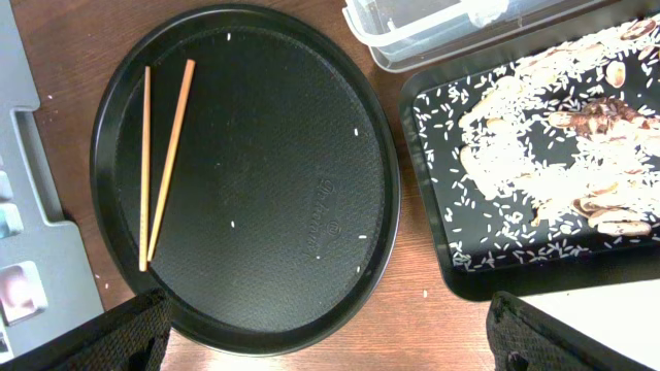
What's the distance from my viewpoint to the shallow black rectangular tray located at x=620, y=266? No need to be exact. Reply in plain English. I'd say 25 cm.
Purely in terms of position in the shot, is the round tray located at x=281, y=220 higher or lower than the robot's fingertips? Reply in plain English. The round tray located at x=281, y=220 is higher in the shot.
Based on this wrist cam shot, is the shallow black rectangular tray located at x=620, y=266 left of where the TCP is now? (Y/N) N.
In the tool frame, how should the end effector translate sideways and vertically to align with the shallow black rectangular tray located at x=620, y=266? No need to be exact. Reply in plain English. You'd move 22 cm to the right and 9 cm down.
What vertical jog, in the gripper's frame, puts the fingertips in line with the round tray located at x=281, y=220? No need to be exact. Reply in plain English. The TCP, moving up or down in the gripper's own frame to center on the round tray located at x=281, y=220, needs to go 11 cm down.
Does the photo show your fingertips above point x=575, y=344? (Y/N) Y.
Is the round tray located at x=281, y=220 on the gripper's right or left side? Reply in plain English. Easy: left.
